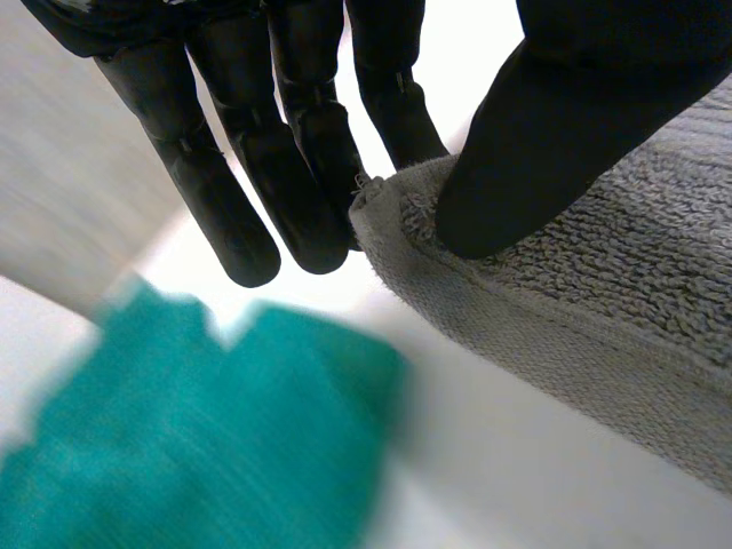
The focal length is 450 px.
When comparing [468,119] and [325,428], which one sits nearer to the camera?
[325,428]

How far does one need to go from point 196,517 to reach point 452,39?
355 mm

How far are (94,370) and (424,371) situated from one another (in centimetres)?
29.2

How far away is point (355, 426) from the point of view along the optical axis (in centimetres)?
16.7

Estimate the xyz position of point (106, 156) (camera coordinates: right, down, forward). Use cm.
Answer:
(-30.8, -14.5, 52.7)

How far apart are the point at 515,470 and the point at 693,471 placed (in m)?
0.047

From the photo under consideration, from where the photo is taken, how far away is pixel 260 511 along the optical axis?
6.32 inches

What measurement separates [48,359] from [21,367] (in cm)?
3.5

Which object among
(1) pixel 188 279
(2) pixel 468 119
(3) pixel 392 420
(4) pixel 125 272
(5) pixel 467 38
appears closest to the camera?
(3) pixel 392 420

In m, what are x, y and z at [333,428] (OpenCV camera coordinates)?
(-0.013, 0.057, 0.170)

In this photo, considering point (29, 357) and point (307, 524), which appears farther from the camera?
point (29, 357)

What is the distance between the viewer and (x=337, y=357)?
193 mm

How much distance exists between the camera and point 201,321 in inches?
12.79

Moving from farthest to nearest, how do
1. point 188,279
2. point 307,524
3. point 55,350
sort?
point 55,350 > point 188,279 > point 307,524

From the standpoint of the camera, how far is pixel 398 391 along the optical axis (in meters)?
0.181

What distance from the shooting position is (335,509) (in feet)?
0.491

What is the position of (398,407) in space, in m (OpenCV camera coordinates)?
(0.013, 0.052, 0.179)

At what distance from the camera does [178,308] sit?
1.106 ft

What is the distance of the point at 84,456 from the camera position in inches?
10.03

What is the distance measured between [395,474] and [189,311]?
0.227 meters

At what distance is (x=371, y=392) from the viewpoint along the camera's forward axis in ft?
0.567

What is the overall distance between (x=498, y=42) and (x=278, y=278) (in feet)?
0.705

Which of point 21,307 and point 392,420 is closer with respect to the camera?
point 392,420
